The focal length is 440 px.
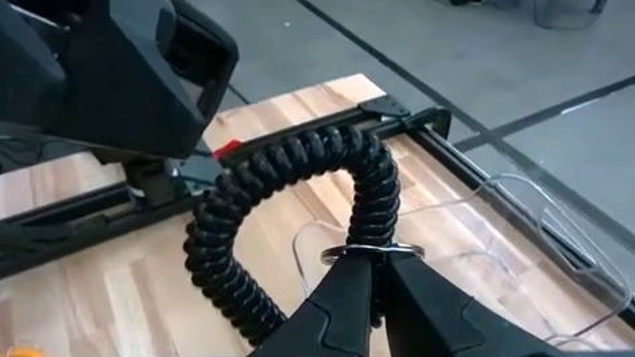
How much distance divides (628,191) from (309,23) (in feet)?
7.211

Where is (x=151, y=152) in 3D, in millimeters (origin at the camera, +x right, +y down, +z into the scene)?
(-42, -6, 114)

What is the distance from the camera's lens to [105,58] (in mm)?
131

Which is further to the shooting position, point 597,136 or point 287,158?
point 597,136

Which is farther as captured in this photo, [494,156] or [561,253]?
[494,156]

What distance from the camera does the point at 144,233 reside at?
53.0 cm

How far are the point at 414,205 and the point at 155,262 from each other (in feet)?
1.043

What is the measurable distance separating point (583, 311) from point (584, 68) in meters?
2.671

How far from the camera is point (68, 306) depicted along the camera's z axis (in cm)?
45.6

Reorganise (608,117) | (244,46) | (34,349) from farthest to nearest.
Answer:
(244,46)
(608,117)
(34,349)

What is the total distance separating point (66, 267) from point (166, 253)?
106mm

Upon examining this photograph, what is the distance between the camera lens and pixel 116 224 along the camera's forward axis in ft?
1.704

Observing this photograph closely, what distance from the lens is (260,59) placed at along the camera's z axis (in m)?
2.671

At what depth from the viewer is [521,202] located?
21.21 inches

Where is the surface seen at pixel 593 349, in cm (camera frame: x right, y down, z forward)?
(27.3, 16.9, 41.0)

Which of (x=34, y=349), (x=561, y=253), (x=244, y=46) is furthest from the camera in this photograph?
(x=244, y=46)

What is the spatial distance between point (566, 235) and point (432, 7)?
10.328ft

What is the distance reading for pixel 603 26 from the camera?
302.2 centimetres

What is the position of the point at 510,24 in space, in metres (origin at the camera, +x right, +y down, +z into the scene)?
(1.371, -1.090, 3.058)

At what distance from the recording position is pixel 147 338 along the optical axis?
1.408 ft

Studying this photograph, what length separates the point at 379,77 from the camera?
2526mm

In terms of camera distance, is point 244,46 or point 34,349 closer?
point 34,349

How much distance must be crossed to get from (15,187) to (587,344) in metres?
0.696
